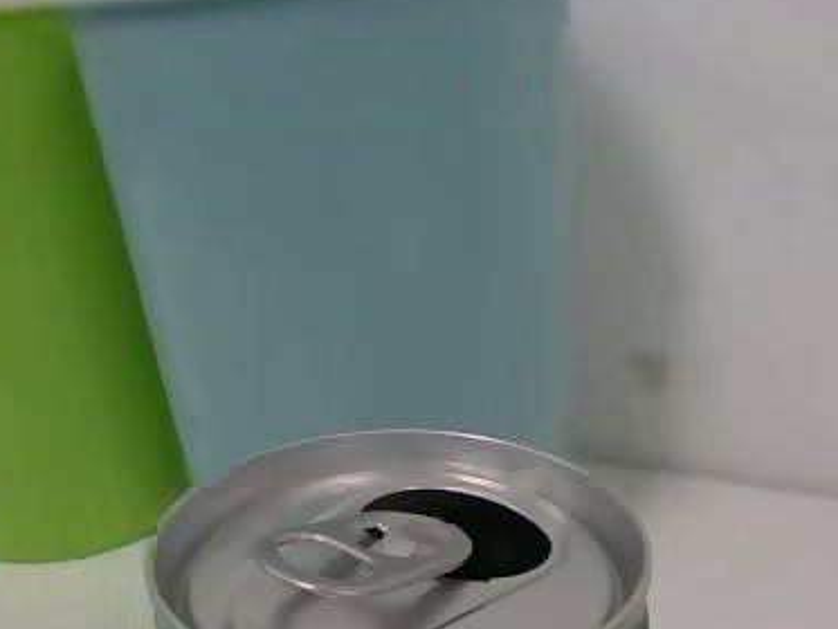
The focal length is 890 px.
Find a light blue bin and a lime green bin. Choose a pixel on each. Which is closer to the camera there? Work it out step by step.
Light blue bin: pixel (376, 198), depth ~ 24.3 cm
Lime green bin: pixel (10, 333), depth ~ 34.5 cm
Comparison: 24.3 < 34.5
Answer: light blue bin
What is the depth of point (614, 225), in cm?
37.7
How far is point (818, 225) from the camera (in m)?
0.340
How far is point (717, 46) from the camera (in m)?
0.328
